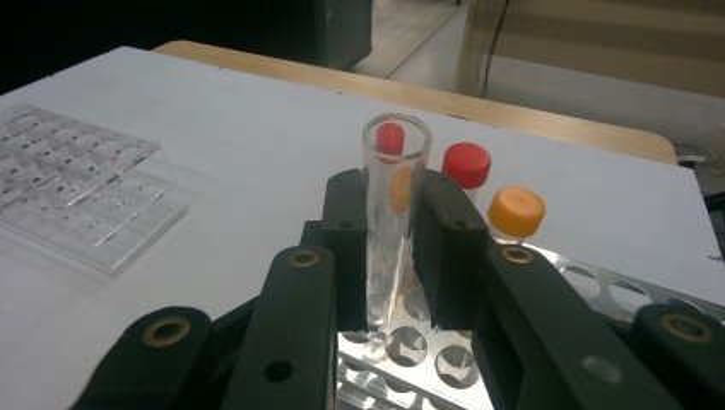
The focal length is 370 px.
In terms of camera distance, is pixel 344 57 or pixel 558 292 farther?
pixel 344 57

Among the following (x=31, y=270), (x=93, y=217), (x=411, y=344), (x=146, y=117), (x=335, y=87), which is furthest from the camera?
(x=335, y=87)

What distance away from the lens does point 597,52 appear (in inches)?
52.00

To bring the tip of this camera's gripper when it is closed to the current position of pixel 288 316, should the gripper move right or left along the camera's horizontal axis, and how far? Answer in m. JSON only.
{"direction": "left", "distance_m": 0.020}

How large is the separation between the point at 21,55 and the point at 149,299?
0.863 meters

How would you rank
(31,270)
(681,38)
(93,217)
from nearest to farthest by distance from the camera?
(93,217)
(31,270)
(681,38)

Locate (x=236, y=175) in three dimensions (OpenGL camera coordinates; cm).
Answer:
(-12.4, 2.9, -36.8)

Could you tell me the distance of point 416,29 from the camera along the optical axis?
2.704 meters

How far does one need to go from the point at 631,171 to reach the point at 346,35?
1.693 metres

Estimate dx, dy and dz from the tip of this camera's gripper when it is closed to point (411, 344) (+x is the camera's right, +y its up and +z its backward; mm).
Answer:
(13, -55, -53)

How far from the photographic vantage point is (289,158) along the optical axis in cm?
38.8

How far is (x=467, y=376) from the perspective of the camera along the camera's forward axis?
0.155 meters

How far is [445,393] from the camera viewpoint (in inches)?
5.93

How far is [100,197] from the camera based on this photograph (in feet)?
0.842

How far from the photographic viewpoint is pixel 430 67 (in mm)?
2228

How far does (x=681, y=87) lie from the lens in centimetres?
128.2

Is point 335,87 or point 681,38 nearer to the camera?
point 335,87

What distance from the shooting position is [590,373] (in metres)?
0.047

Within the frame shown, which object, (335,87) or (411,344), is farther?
(335,87)

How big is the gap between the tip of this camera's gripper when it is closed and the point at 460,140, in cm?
32.7

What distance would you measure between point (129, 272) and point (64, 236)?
80 mm

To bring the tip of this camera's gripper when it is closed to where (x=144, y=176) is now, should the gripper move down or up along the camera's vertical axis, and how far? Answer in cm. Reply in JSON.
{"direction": "up", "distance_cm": 2.8}

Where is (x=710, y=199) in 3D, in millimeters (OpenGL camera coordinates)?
(1099, 18, -1166)

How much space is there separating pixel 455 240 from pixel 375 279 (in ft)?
0.089

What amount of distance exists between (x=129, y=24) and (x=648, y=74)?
169.0 centimetres

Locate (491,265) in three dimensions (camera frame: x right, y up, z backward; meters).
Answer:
(0.025, -0.012, -0.072)

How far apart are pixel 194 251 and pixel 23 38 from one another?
860mm
